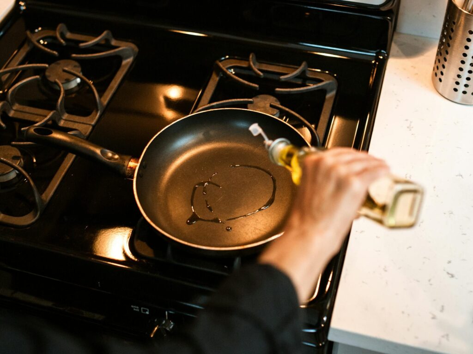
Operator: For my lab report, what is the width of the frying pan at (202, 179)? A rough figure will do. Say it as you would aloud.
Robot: Twenty-two centimetres
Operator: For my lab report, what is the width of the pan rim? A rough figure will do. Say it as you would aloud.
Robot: Twenty-two centimetres
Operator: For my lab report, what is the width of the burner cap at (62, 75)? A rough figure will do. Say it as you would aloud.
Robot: Seven centimetres
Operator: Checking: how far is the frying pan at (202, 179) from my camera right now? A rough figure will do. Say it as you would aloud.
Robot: One hundred thirty-one centimetres
